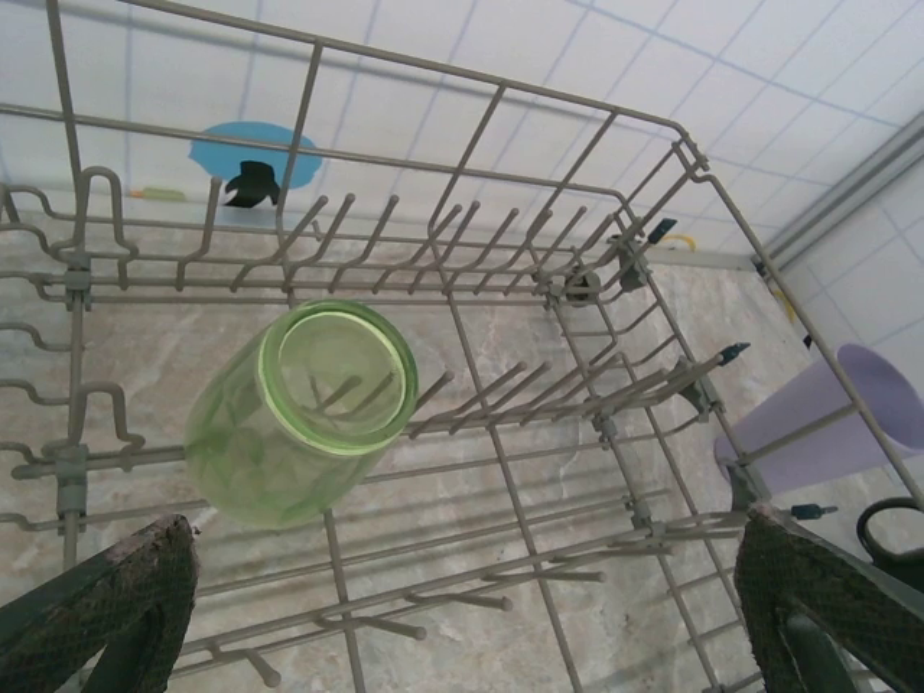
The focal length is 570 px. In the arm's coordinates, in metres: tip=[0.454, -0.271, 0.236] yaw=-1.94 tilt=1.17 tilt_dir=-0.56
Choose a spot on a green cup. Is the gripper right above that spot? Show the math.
Green cup: at (296, 412)
Going straight down, the gripper lands at: (263, 690)
Offset right in the picture ≈ -0.022 m, ignoring height (the point only appears right of the landing spot because of the viewpoint)
Offset up in the picture ≈ 0.072 m
Picture right, in the arm's axes = (cos(yaw), sin(yaw)) = (cos(-1.94), sin(-1.94)) = (-0.361, -0.933)
Picture up, in the arm's axes = (-sin(yaw), cos(yaw)) = (0.933, -0.361)
Move = offset right · picture right + offset up · picture up = -0.022 · (-0.361, -0.933) + 0.072 · (0.933, -0.361) = (0.075, -0.005) m
Target = tip + move = (0.454, -0.271) + (0.075, -0.005) = (0.529, -0.276) m
Length of the move = √(0.075² + (-0.005)²) = 0.075 m
Lined up (within 0.02 m)? 0.075 ≥ 0.02, so no
